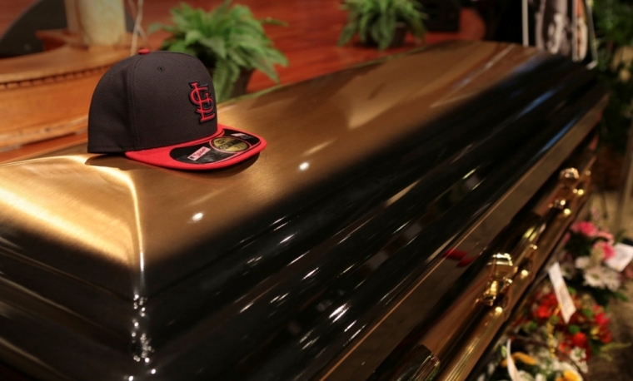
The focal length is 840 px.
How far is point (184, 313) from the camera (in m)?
1.086
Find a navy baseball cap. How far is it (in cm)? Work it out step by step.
Location: (165, 115)
Endpoints: (95, 90), (263, 148)
Size in the image = sqrt((263 - 95)^2 + (148 - 90)^2) = 178 px
Real size ≈ 26.9 cm
Depth = focal length * real size / size in the image = 840 * 26.9 / 178 = 126.9 cm
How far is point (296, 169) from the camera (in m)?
1.292
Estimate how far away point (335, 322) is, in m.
1.165
